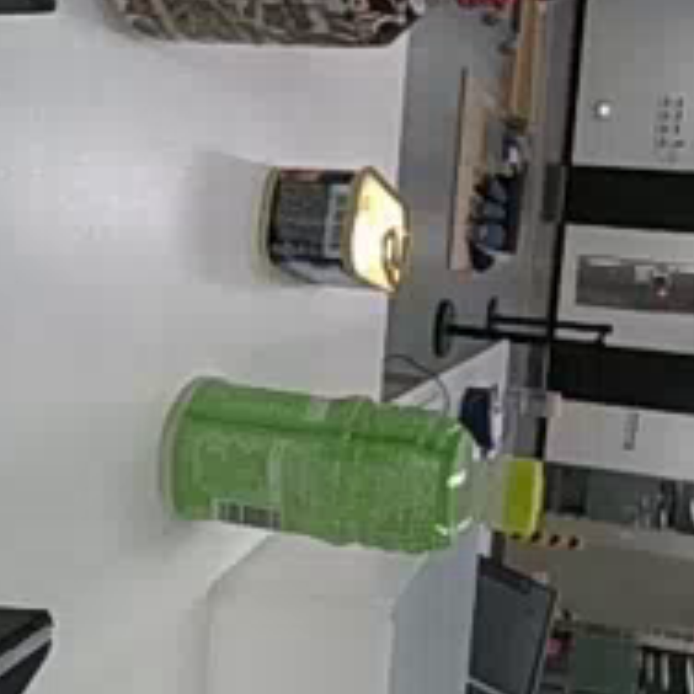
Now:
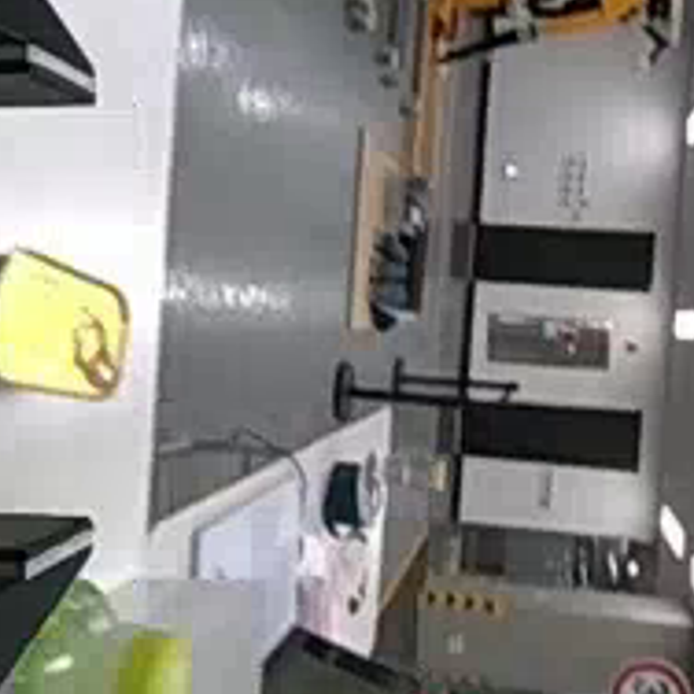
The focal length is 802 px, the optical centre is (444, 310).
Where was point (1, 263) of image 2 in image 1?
[355, 178]
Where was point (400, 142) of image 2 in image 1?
[499, 81]
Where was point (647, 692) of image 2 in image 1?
out of view
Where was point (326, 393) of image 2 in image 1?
[428, 329]
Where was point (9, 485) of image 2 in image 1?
[313, 367]
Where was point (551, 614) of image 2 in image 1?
[635, 553]
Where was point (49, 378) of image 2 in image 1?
[372, 275]
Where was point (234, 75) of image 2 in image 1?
hidden
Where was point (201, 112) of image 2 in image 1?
hidden
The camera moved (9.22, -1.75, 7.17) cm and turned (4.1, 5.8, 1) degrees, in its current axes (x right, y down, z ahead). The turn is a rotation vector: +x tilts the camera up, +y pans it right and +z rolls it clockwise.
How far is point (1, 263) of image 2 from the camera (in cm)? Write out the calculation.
Match in image 1: (355, 178)
Lens distortion: small
Corrected for the turn = (355, 178) rotated by (-4.1, -5.8, -1) degrees = (271, 237)
Parallax in x = 271 − 1 = 270 px
Pixels from centre = 271 − 444 = -173 px
Depth = (focal length × move right − pixels from centre × move ahead) ÷ parallax = (802 × 9.22 − (-173) × 7.17) ÷ 270 = (7394.44 − (-1240.41)) ÷ 270 = 8634.85 ÷ 270 = 32.0 cm
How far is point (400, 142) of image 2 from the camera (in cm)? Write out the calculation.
Match in image 1: (499, 81)
Lens distortion: small
Corrected for the turn = (499, 81) rotated by (-4.1, -5.8, -1) degrees = (414, 142)
Parallax in x = 414 − 400 = 14 px
Pixels from centre = 414 − 444 = -30 px
Depth = (focal length × move right − pixels from centre × move ahead) ÷ parallax = (802 × 9.22 − (-30) × 7.17) ÷ 14 = (7394.44 − (-215.1)) ÷ 14 = 7609.54 ÷ 14 = 543.5 cm
